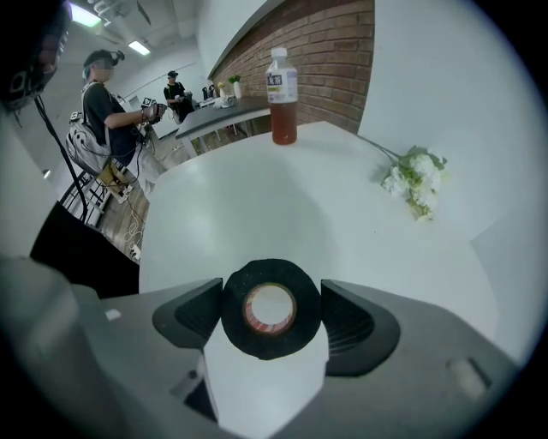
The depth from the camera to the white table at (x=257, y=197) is 23.8cm.
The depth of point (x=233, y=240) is 19.7cm.
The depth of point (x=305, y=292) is 8.2cm.
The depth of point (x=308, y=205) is 21.7cm.
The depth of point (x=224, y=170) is 29.8cm.
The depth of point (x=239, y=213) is 22.2cm.
